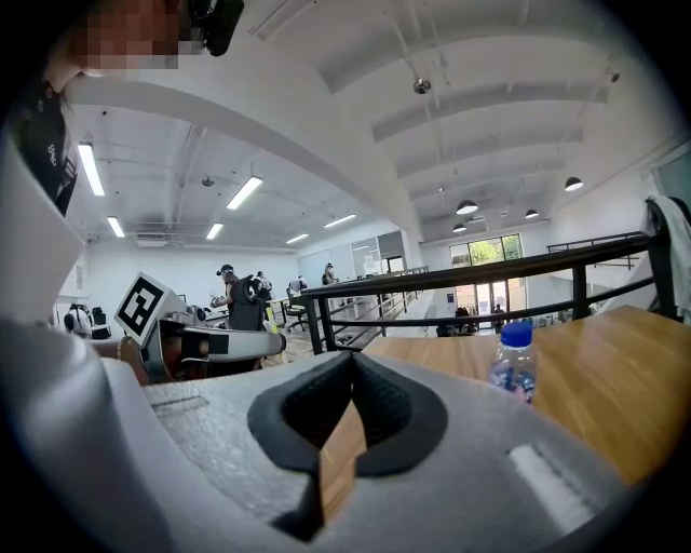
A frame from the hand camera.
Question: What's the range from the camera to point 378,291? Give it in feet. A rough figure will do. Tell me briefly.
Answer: 3 ft.

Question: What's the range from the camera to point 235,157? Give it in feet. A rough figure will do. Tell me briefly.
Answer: 8 ft.

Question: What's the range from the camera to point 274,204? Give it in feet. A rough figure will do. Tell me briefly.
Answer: 16 ft.

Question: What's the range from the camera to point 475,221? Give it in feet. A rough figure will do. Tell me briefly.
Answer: 18 ft.

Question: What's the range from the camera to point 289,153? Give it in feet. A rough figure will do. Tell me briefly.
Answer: 4 ft.

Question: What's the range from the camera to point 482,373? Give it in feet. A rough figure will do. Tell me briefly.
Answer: 1 ft.

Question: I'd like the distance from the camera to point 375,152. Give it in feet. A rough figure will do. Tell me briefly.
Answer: About 10 ft.

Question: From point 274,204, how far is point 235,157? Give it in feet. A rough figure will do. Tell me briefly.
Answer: They're about 8 ft apart.

